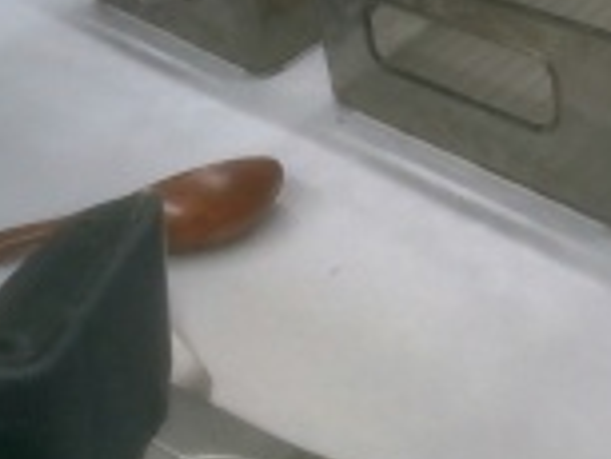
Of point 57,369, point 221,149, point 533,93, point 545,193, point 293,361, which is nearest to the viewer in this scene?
point 57,369

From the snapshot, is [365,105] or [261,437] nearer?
[261,437]

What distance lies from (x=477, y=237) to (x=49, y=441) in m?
0.25

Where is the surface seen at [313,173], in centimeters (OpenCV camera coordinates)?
(0.4, -2.2, 34.4)

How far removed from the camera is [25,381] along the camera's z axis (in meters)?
0.07

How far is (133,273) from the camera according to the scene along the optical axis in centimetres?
8.5

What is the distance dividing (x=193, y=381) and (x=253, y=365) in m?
0.02

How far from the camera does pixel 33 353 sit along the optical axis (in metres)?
0.07

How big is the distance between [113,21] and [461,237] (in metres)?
0.25

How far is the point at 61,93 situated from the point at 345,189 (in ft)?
0.54

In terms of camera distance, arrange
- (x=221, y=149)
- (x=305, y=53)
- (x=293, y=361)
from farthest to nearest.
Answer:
(x=305, y=53) > (x=221, y=149) > (x=293, y=361)

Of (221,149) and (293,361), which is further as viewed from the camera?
(221,149)

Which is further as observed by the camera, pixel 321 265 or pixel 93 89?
pixel 93 89

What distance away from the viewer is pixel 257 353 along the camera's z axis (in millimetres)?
282

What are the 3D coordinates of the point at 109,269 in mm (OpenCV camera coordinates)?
(-18, 4, 80)

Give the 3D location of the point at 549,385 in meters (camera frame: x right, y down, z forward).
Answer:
(0.072, 0.046, 0.254)

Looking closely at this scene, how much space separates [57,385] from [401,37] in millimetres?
279

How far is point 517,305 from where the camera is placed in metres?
0.28

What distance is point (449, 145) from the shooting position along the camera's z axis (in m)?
0.33

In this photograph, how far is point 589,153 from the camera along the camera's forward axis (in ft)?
0.91

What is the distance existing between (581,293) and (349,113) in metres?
0.13

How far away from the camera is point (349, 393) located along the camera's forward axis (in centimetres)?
26.5

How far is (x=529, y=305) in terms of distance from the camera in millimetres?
276
